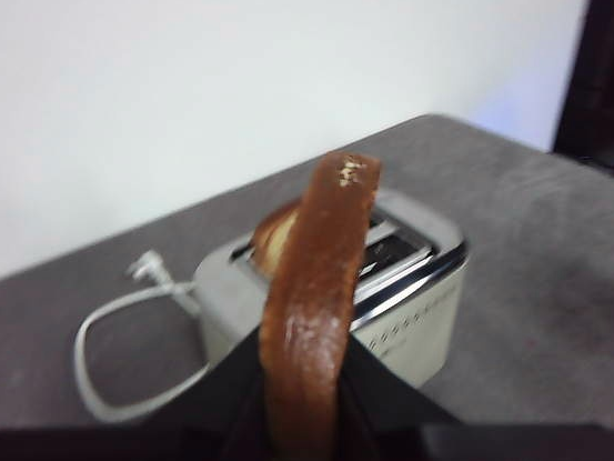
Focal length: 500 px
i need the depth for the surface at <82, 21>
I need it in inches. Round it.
24in
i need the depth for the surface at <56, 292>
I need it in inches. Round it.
27in
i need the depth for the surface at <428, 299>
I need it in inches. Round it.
17in
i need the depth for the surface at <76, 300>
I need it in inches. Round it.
27in
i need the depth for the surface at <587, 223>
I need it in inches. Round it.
32in
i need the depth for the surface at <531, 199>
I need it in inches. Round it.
34in
